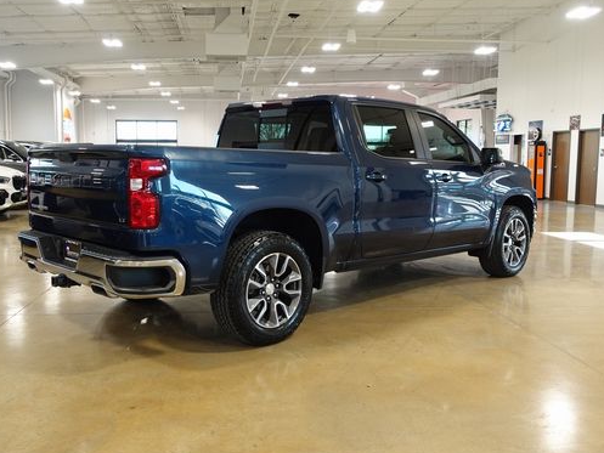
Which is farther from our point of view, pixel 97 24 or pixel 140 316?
pixel 97 24

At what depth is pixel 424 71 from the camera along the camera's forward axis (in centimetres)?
2484

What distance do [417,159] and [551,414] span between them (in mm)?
2301

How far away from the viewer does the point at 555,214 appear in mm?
12694

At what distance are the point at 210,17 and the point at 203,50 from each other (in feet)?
7.52

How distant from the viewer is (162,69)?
24.5 m

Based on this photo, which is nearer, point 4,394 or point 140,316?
point 4,394

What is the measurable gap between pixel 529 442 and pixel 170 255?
6.51ft

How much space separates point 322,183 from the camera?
3.74 metres

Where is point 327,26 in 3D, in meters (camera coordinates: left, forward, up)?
(-0.77, 16.86, 6.14)

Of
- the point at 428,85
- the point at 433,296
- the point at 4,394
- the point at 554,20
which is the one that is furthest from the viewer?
the point at 428,85

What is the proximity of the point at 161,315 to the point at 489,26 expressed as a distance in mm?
16300

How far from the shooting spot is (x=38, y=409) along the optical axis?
2.72m

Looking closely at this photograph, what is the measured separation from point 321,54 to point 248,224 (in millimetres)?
15997

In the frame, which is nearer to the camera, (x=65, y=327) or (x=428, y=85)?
(x=65, y=327)

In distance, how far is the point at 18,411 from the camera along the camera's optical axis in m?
2.70

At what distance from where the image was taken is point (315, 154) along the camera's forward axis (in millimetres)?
3736

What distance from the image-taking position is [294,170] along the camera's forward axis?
3587 millimetres

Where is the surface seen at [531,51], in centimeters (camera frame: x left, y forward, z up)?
(-707, 1728, 541)

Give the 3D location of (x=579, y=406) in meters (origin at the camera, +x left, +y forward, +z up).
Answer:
(-1.40, 2.88, -0.91)

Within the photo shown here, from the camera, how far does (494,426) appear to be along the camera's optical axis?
2647mm

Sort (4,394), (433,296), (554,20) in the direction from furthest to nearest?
(554,20) > (433,296) > (4,394)

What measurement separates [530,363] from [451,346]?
0.49 m
